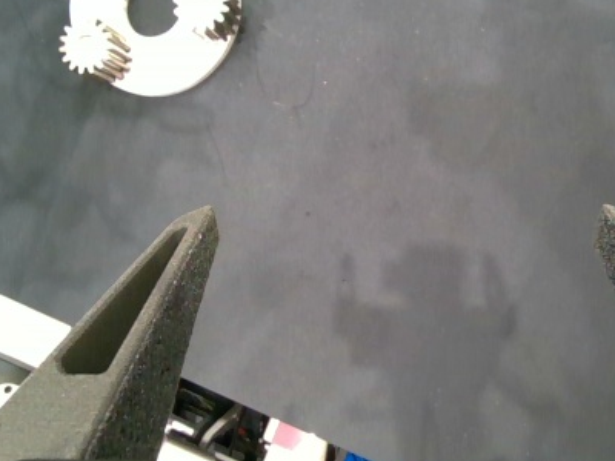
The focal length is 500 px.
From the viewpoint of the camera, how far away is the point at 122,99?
42.0 centimetres

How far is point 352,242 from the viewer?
1.238 ft

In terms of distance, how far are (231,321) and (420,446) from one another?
0.572 feet

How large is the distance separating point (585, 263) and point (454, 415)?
5.80 inches

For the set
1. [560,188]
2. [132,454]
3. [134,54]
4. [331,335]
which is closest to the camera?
[132,454]

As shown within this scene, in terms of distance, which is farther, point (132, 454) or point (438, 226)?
point (438, 226)

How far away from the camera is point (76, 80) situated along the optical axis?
429 mm

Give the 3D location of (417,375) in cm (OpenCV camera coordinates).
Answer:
(8.3, 10.9, 36.6)

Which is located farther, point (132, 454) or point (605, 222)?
point (605, 222)

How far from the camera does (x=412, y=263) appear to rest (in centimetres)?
36.7

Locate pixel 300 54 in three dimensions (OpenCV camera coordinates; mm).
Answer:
(-4, -134, 386)

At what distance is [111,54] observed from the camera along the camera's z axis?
40.3 centimetres

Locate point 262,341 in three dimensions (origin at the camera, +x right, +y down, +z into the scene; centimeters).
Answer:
(-3.4, 8.7, 39.4)

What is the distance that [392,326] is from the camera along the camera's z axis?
370 mm

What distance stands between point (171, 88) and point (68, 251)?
0.159 metres

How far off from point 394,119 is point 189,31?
0.170 meters

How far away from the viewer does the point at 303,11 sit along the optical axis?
0.386 m

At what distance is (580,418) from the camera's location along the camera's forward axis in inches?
13.34

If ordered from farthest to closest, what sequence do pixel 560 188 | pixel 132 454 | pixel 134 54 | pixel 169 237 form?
pixel 134 54 > pixel 560 188 > pixel 169 237 > pixel 132 454

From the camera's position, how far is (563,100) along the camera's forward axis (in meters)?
0.342

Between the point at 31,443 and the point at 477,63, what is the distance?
360 millimetres

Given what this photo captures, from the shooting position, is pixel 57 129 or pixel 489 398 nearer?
pixel 489 398

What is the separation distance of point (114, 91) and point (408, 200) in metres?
0.251
